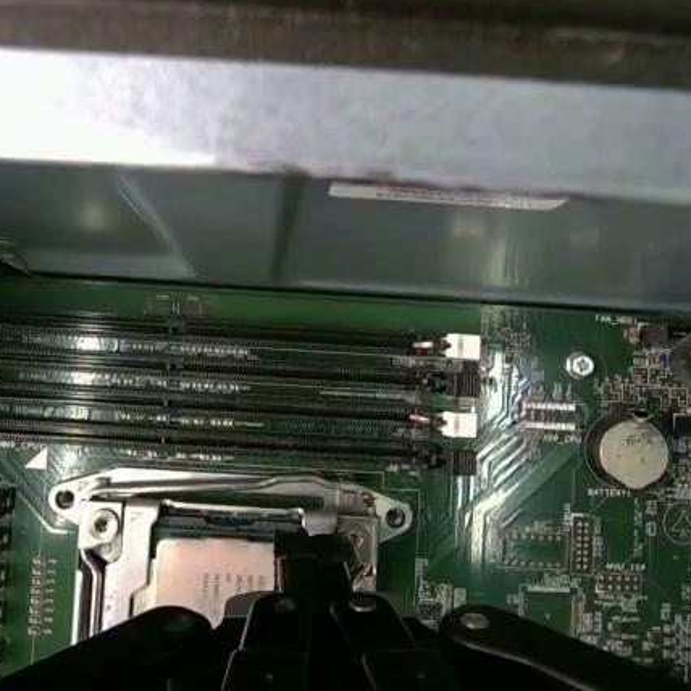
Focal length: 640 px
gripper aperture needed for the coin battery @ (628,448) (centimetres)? 2.3 cm
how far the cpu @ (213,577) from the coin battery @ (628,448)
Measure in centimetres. 12.2 cm
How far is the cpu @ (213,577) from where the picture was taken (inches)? 6.8 in
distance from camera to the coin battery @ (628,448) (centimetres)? 17.9 cm
